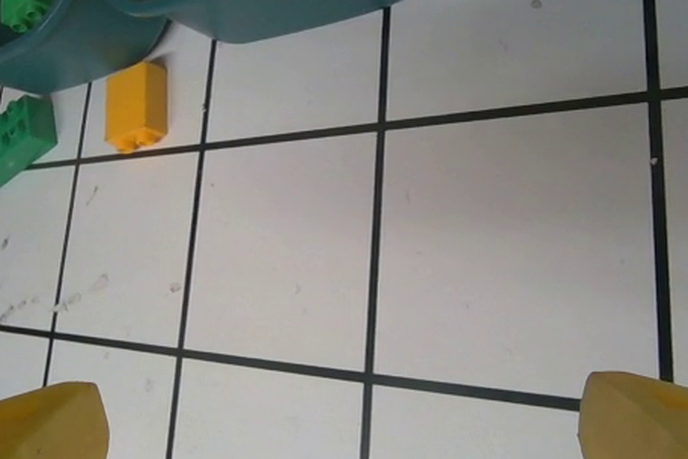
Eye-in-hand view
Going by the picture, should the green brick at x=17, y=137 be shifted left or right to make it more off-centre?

left

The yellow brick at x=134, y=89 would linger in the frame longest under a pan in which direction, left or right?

left

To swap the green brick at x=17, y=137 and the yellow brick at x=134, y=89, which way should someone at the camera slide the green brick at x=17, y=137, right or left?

right

